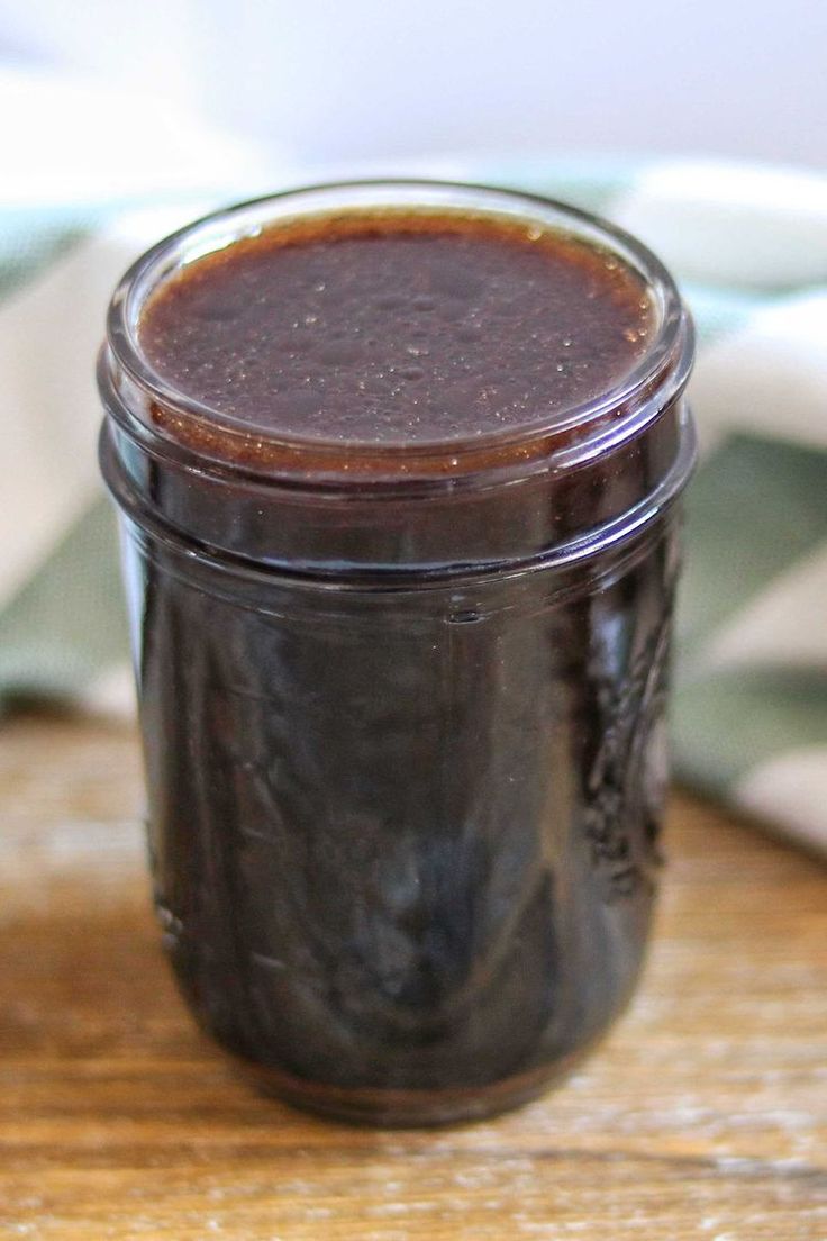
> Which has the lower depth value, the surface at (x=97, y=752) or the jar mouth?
the jar mouth
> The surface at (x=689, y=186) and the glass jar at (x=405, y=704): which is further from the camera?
the surface at (x=689, y=186)
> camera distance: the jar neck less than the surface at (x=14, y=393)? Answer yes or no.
yes
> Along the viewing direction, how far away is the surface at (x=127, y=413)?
around 314 mm
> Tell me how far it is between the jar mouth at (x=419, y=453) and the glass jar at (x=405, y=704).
around 34 mm
